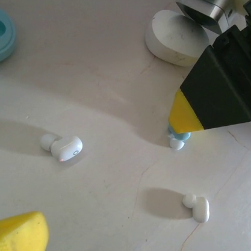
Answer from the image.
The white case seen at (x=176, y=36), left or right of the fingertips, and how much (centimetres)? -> 1.0 cm right
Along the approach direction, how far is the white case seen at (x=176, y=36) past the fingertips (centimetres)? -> 15.3 cm
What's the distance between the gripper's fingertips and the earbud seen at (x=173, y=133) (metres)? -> 0.120 m
